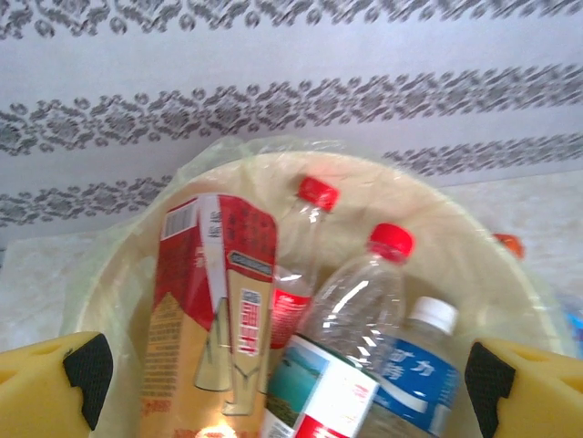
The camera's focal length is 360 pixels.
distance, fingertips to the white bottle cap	20.9 centimetres
